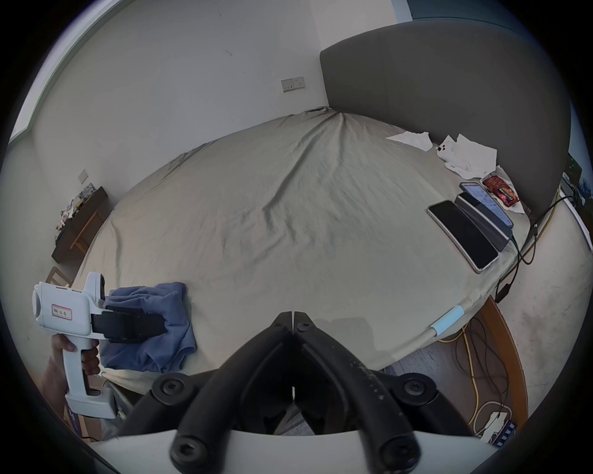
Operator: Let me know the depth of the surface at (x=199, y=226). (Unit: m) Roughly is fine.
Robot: About 0.38 meters.
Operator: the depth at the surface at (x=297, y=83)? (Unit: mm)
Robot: Approximately 996 millimeters.
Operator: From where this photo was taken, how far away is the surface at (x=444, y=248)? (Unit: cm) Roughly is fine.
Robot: Approximately 21 centimeters.
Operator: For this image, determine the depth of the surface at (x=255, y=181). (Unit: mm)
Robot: Somewhere near 461 millimeters.
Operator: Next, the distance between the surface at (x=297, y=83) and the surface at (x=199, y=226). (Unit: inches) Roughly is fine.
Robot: ~52 inches
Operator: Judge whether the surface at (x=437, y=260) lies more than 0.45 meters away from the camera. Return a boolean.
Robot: False
